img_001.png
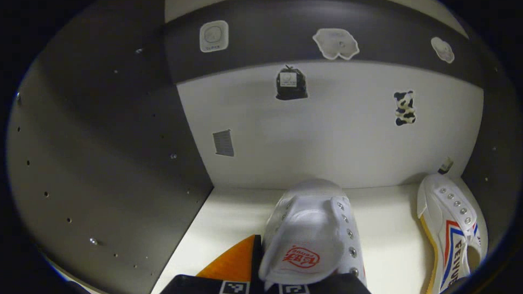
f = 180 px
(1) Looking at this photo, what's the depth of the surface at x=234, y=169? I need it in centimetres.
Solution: The surface at x=234, y=169 sits about 25 centimetres away.
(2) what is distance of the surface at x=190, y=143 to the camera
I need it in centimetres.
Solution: The depth is 23 centimetres.
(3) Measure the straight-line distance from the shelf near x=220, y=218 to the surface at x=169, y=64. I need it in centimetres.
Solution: Straight line: 24 centimetres.
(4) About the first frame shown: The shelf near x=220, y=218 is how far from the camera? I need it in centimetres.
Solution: Roughly 22 centimetres from the viewpoint.
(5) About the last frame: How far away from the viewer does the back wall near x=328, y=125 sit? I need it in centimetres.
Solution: It's roughly 18 centimetres from the lens.
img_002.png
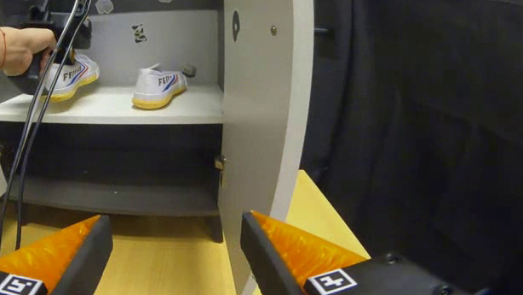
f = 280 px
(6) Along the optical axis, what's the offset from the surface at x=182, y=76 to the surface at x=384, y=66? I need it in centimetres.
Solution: 35 centimetres.
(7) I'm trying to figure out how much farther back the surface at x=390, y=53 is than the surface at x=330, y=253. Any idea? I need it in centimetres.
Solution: My estimate is 75 centimetres.
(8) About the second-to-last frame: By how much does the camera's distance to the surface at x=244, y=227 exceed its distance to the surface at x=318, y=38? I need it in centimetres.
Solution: Around 7 centimetres deeper.
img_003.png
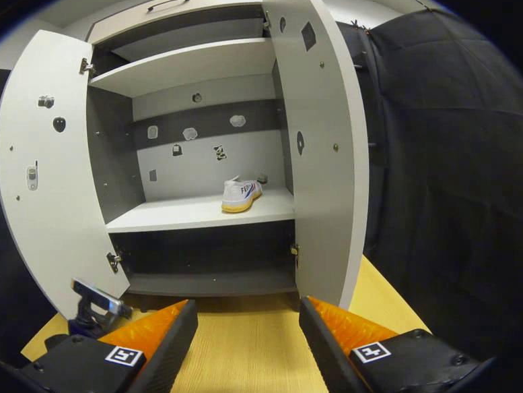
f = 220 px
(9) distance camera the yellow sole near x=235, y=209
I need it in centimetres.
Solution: Somewhere near 46 centimetres.
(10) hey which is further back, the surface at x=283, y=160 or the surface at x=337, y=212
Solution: The surface at x=283, y=160 is further.
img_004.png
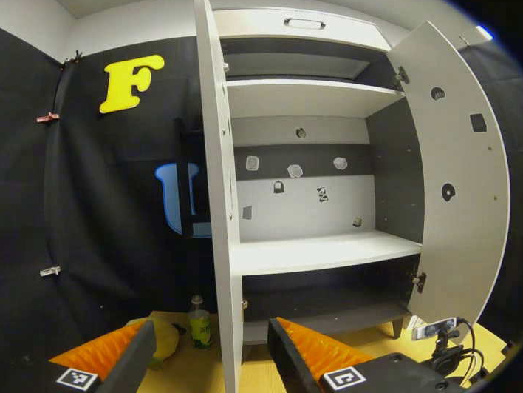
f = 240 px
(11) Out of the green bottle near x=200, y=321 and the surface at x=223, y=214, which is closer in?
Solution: The surface at x=223, y=214 is closest.
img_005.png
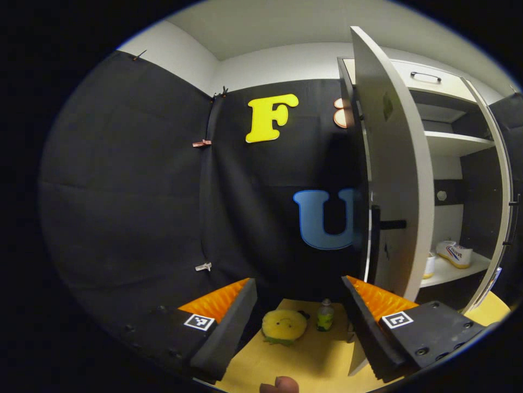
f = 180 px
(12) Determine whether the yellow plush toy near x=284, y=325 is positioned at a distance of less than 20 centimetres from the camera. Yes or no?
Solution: no
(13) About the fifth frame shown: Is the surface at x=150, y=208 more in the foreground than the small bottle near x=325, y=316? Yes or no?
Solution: no
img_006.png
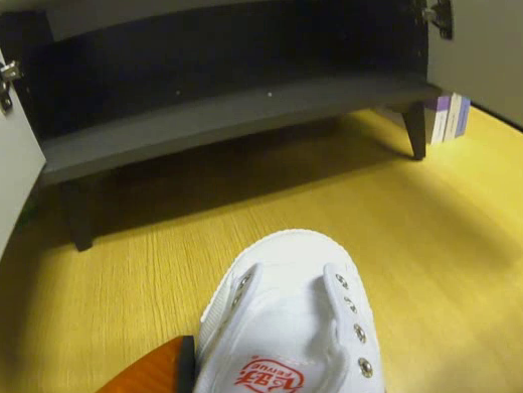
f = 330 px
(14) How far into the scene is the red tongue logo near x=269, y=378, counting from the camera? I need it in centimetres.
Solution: Its depth is about 9 centimetres.
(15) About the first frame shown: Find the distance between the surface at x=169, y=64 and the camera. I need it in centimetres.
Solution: Depth: 17 centimetres.
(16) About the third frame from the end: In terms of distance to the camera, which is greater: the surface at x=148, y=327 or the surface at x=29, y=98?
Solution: My answer is the surface at x=29, y=98.
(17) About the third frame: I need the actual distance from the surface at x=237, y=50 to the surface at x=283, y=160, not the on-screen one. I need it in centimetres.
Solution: I get 41 centimetres.
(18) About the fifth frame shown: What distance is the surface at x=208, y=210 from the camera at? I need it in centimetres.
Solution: Around 88 centimetres.
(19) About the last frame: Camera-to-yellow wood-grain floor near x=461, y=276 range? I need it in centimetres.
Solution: The yellow wood-grain floor near x=461, y=276 sits about 27 centimetres away.
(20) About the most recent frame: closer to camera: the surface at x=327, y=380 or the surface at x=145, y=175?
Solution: The surface at x=327, y=380 is nearer the lens.
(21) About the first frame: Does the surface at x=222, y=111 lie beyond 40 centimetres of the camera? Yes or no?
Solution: no
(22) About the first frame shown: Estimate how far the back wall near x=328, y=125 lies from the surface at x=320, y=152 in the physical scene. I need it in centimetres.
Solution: About 4 centimetres.
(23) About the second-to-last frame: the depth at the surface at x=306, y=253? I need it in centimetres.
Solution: Depth: 75 centimetres.
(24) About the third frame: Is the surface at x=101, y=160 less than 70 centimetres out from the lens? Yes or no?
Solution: yes
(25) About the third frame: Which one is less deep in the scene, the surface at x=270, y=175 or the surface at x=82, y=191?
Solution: The surface at x=82, y=191 sits closer.
